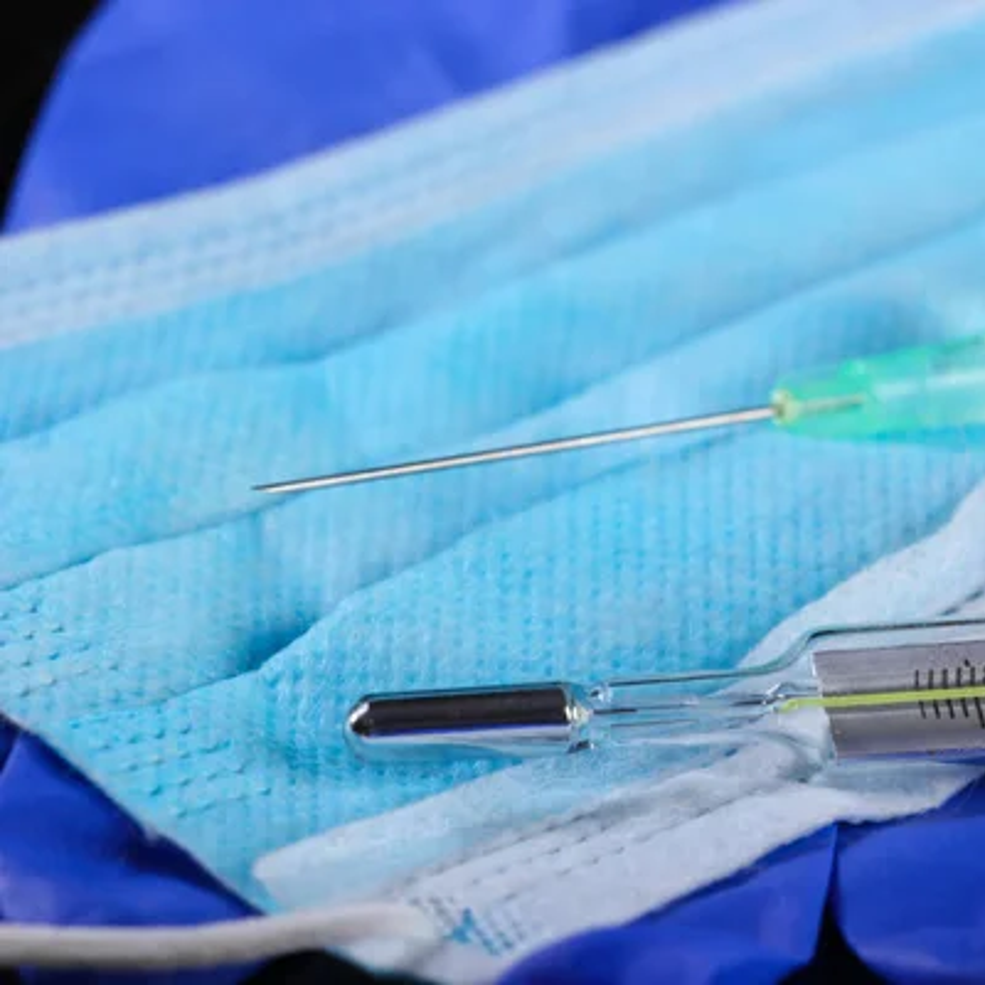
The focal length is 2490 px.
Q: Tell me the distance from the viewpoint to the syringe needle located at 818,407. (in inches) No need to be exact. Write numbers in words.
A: seven inches
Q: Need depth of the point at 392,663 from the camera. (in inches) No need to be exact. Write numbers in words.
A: seven inches
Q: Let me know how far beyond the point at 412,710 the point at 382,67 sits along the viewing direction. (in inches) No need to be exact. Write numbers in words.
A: two inches
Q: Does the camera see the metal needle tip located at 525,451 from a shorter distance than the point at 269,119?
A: yes
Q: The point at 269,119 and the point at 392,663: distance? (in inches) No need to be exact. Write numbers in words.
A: two inches
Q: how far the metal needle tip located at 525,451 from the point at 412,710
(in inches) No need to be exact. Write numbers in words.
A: one inch
